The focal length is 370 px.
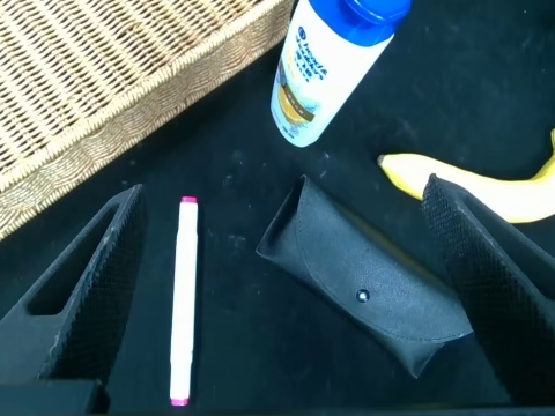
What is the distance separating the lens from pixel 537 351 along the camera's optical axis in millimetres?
78

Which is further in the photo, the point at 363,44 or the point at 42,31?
the point at 42,31

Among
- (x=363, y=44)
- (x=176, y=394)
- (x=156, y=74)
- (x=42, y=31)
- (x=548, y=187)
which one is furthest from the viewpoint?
(x=548, y=187)

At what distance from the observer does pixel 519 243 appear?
9.1cm

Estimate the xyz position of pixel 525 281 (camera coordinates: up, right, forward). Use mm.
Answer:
(-16, 53, 82)

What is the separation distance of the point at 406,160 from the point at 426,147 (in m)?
0.04

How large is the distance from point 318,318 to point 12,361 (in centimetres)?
25.8

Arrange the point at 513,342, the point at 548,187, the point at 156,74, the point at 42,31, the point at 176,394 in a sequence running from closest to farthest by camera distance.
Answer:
the point at 513,342, the point at 156,74, the point at 176,394, the point at 42,31, the point at 548,187

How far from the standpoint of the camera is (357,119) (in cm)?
33.8

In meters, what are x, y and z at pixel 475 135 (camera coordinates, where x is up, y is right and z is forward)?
(0.067, 0.182, 0.354)

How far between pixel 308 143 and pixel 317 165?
0.067 feet

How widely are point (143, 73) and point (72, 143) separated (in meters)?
0.11

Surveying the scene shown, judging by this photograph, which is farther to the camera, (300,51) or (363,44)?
(300,51)

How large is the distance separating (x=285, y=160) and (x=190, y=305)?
141 millimetres

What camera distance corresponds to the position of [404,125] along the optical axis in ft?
1.13

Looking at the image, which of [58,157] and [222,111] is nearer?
[58,157]

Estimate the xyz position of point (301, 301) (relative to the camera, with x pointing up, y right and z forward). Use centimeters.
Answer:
(-7.4, 1.9, 29.9)

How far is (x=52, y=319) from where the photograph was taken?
6.9 cm

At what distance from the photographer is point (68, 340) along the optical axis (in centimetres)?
6.7

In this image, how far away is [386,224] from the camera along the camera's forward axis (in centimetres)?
32.3

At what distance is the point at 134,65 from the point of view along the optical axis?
305 millimetres

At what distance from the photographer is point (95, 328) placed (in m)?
0.08

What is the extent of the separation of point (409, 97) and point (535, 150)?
13.0cm
